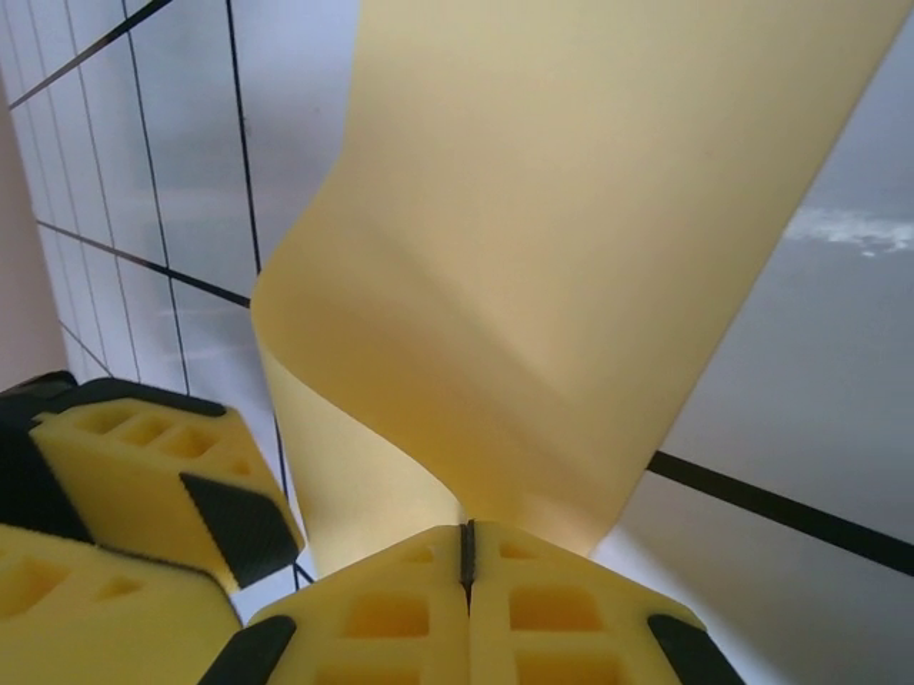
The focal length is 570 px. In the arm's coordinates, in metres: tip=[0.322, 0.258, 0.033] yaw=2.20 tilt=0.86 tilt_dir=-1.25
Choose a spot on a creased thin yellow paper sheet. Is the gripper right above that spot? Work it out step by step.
Creased thin yellow paper sheet: pixel (509, 284)
Going straight down, the gripper lands at: (545, 514)
Gap right in the picture ≈ -0.007 m
Gap up in the picture ≈ 0.042 m
Picture right, in the arm's axes = (cos(yaw), sin(yaw)) = (cos(2.20), sin(2.20)) = (-0.589, 0.808)
Picture up, in the arm's axes = (-sin(yaw), cos(yaw)) = (-0.808, -0.589)
Move = gap right × picture right + gap up × picture up = -0.007 × (-0.589, 0.808) + 0.042 × (-0.808, -0.589) = (-0.030, -0.030) m
Goal = tip + move = (0.322, 0.258) + (-0.030, -0.030) = (0.292, 0.228) m
Distance to move = √((-0.030)² + (-0.030)²) = 0.042 m
Lined up (within 0.02 m)? 0.042 ≥ 0.02, so no
